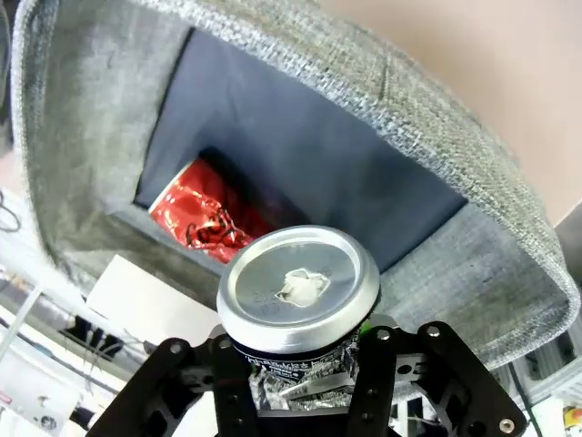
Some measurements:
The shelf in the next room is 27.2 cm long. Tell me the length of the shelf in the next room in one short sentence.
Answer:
The shelf in the next room is 27.2 cm long.
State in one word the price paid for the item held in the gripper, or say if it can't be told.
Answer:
Unknown
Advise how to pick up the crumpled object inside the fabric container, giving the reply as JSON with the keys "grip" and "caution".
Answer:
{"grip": "pinch gently around the body", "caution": "watch for sharp edges in the bent metal"}
Length of the straight line joining the spot at (x=566, y=206) and the dark can at (x=297, y=299)?
Answer:
241 mm
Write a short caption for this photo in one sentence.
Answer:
A robot gripper holds a can over a grey fabric bin with a crushed red can inside.
how far the spot at (x=367, y=213) from the spot at (x=281, y=288)
Answer:
131 mm
